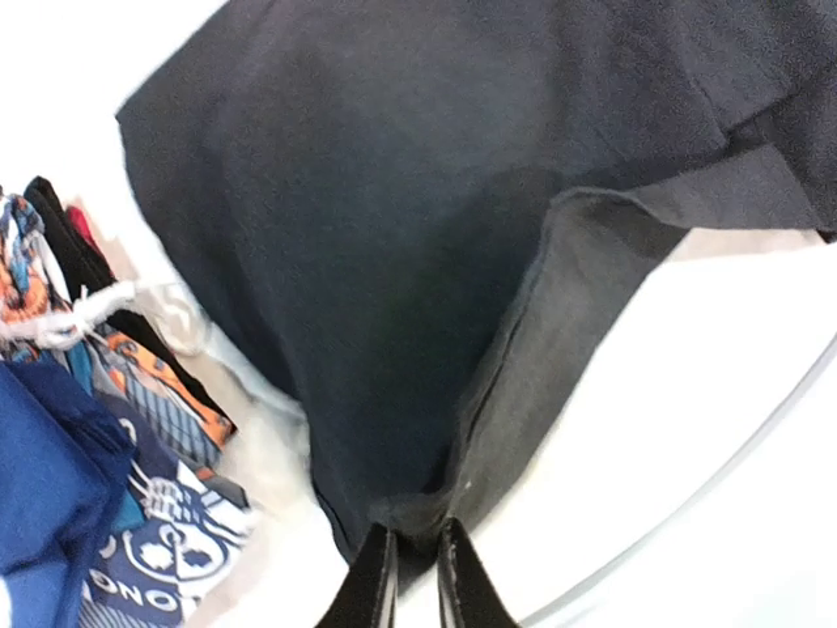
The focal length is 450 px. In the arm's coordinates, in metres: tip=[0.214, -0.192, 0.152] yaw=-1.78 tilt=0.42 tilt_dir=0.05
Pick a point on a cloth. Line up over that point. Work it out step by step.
Cloth: at (66, 461)
Spot straight below the gripper: (446, 400)
Offset right in the image ≈ -0.113 m
Offset up in the image ≈ 0.003 m
Image right, in the arm's axes = (cos(yaw), sin(yaw)) = (cos(-1.78), sin(-1.78)) = (-0.208, -0.978)
Image up, in the arm's axes = (-sin(yaw), cos(yaw)) = (0.978, -0.208)
Move = offset right × image right + offset up × image up = -0.113 × (-0.208, -0.978) + 0.003 × (0.978, -0.208) = (0.026, 0.110) m
New position = tip + move = (0.214, -0.192) + (0.026, 0.110) = (0.240, -0.082) m
Distance to move = √(0.026² + 0.110²) = 0.113 m
Lined up to begin with (within 0.02 m)? 0.113 ≥ 0.02, so no
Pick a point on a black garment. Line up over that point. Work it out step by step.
Black garment: at (347, 169)
Spot straight below the gripper: (446, 400)
Offset right in the image ≈ -0.053 m
Offset up in the image ≈ 0.123 m
Image right, in the arm's axes = (cos(yaw), sin(yaw)) = (cos(-1.78), sin(-1.78)) = (-0.208, -0.978)
Image up, in the arm's axes = (-sin(yaw), cos(yaw)) = (0.978, -0.208)
Move = offset right × image right + offset up × image up = -0.053 × (-0.208, -0.978) + 0.123 × (0.978, -0.208) = (0.131, 0.026) m
New position = tip + move = (0.214, -0.192) + (0.131, 0.026) = (0.345, -0.166) m
Distance to move = √(0.131² + 0.026²) = 0.134 m
Lined up to begin with (within 0.02 m)? 0.134 ≥ 0.02, so no
